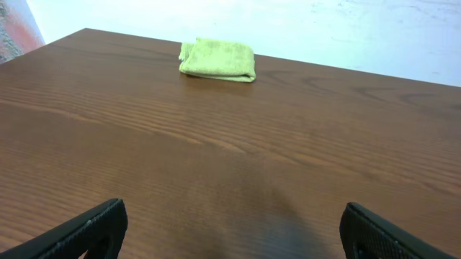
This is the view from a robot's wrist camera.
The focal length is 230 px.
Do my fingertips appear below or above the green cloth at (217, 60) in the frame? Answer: Below
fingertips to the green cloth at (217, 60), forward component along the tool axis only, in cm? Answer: 41.9
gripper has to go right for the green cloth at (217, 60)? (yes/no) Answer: No
